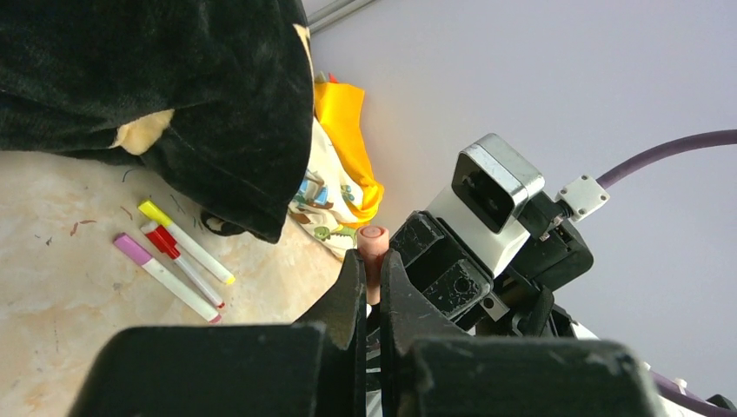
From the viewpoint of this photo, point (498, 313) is 208mm away.
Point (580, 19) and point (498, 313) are 644mm apart.
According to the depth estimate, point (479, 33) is 700mm from the camera.
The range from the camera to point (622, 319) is 616mm.
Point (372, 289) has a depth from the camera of 99mm.
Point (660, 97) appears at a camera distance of 602mm.
